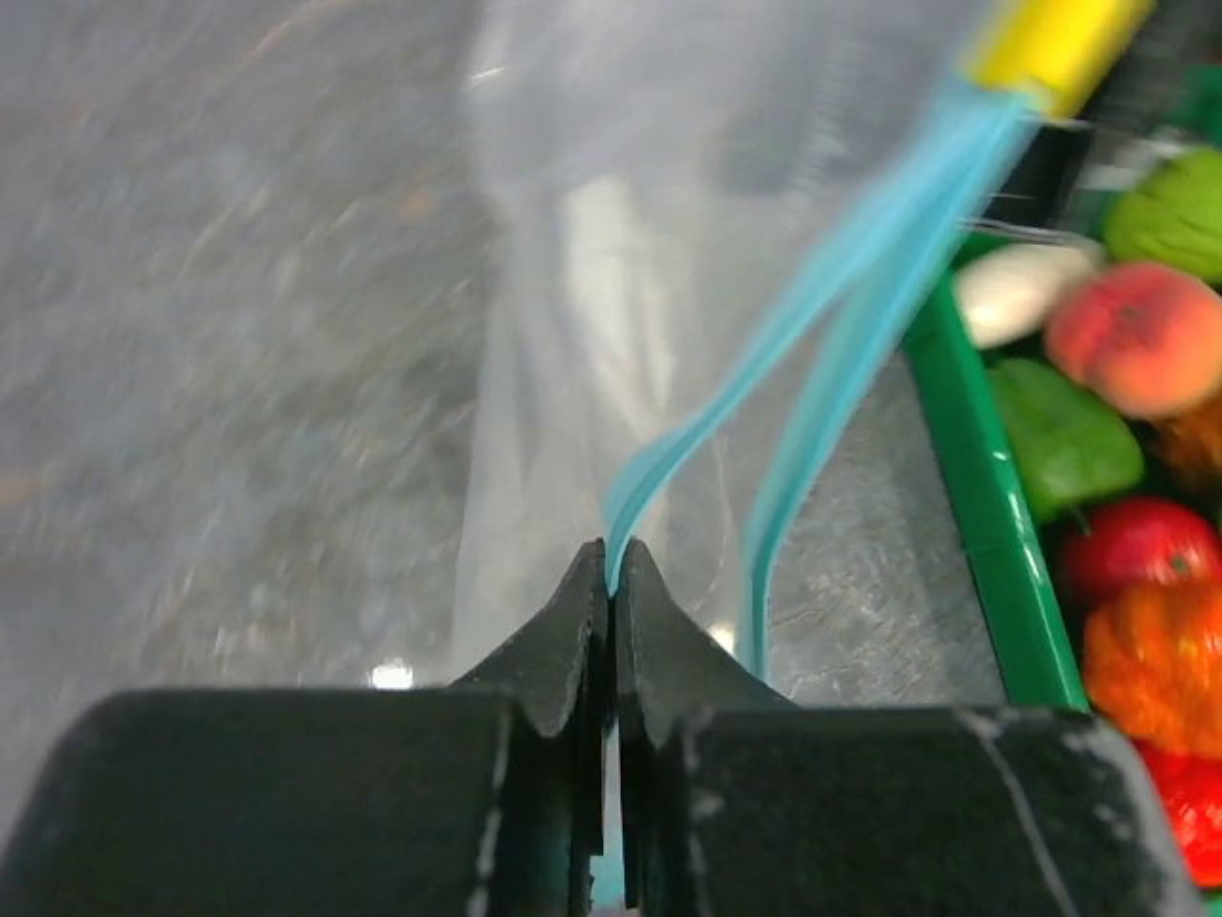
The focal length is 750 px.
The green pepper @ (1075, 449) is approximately 2.2 inches in width.
